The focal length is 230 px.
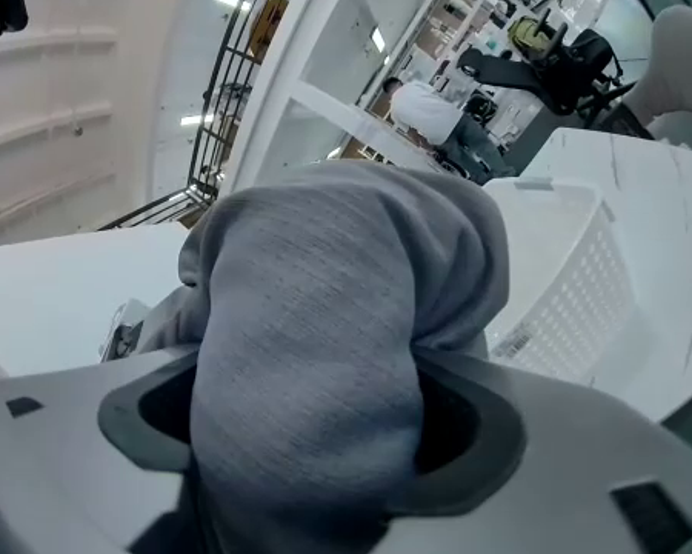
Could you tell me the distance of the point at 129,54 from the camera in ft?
5.996

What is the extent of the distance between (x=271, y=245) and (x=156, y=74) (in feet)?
17.175

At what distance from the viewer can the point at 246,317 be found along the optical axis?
69 mm

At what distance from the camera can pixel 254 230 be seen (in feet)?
0.229

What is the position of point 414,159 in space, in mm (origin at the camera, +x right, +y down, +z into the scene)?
(827, -1308, 2440)

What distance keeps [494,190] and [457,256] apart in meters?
0.404

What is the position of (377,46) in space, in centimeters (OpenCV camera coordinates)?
(85.1, -441.5, 326.0)

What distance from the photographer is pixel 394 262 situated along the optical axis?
0.076 meters

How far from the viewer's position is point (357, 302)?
7.2cm

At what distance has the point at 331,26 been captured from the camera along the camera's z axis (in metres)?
1.765

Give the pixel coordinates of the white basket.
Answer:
[568, 277]

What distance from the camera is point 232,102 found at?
8.463 ft

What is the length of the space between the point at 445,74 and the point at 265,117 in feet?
7.293

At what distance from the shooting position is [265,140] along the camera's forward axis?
264.7 centimetres

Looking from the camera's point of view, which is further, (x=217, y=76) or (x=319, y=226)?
(x=217, y=76)

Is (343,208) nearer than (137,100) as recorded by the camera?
Yes

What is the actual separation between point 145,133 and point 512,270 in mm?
5791

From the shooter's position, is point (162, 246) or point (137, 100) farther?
point (137, 100)
